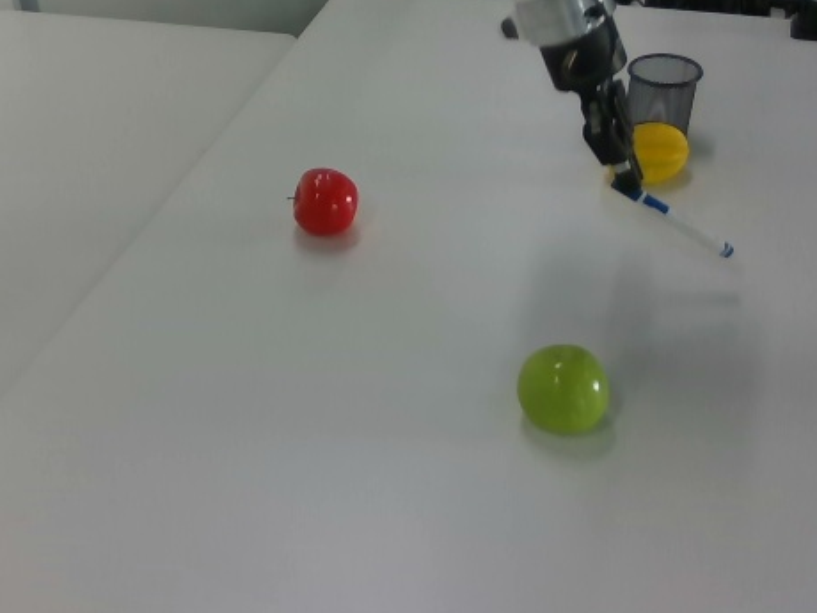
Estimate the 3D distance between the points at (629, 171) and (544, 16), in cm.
18.8
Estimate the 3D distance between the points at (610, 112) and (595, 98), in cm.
2.3
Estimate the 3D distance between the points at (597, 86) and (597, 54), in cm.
3.1
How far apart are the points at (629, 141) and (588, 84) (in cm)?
9.9
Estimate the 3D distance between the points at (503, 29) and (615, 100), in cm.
13.9
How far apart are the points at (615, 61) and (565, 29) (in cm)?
6.3
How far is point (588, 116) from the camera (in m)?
1.068
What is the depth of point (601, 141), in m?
1.058
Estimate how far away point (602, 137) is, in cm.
105.4
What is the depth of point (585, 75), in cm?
105.3
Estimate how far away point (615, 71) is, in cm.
105.3
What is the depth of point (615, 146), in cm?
106.3
